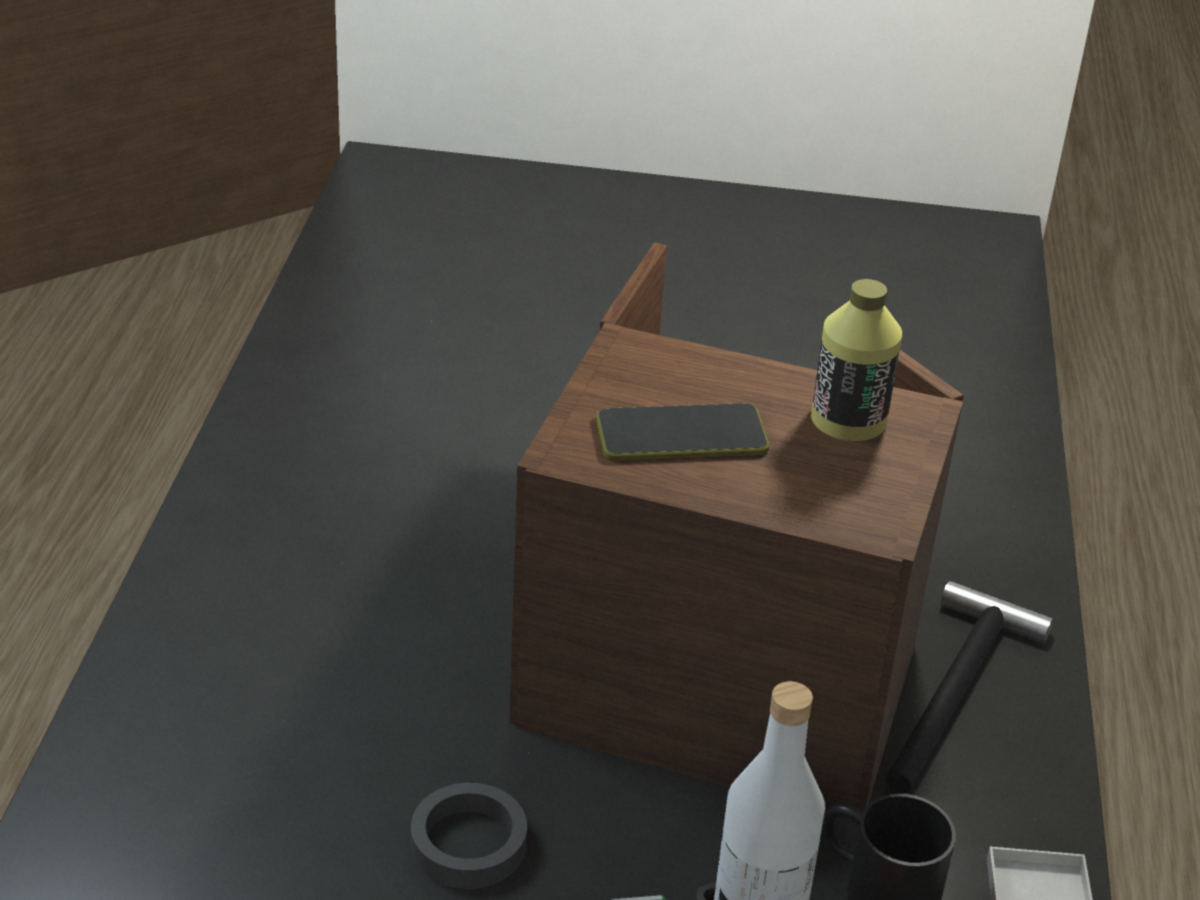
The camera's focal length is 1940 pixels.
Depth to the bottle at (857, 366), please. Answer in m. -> 1.65
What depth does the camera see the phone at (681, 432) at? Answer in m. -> 1.68
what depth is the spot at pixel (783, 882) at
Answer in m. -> 1.51
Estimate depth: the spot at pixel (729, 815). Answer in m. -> 1.50
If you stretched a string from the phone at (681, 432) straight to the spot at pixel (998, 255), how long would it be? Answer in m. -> 1.03
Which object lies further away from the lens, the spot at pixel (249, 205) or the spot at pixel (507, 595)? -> spot at pixel (249, 205)
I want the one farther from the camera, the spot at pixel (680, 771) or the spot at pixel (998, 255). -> spot at pixel (998, 255)
